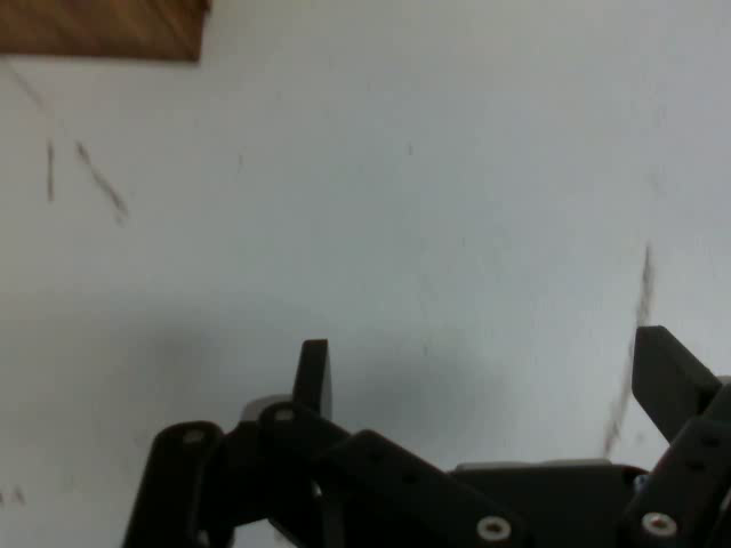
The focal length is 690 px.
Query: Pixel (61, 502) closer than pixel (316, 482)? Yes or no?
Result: no
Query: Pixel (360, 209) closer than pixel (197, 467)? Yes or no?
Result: no
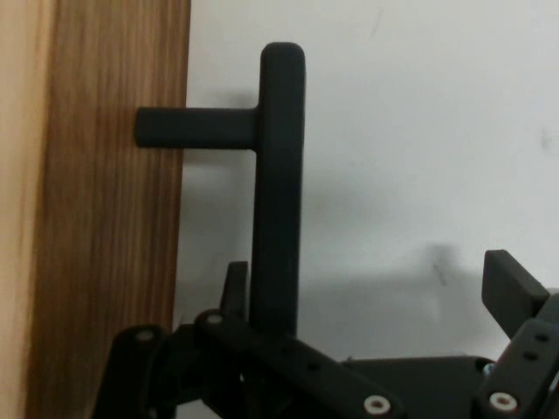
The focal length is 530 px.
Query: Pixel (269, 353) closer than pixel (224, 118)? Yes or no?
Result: yes
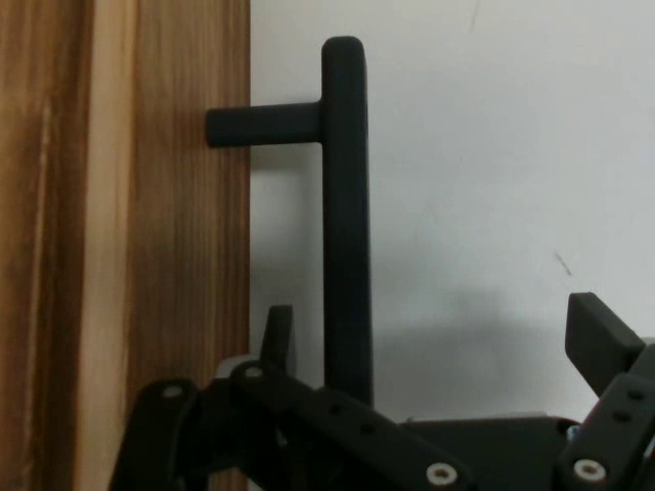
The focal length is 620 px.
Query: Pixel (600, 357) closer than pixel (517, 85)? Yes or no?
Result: yes
